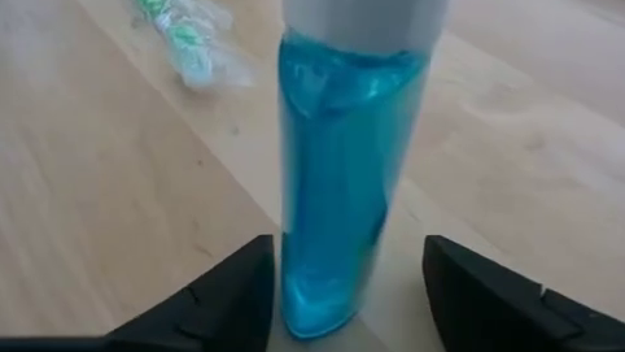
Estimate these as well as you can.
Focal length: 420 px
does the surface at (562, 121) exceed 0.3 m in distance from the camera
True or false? false
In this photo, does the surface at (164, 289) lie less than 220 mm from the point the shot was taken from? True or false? true
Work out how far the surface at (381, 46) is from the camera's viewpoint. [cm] 6.1 cm
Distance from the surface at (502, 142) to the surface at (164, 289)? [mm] 123 mm
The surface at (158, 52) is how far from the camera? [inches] 6.3 in
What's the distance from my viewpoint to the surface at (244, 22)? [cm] 18.5 cm
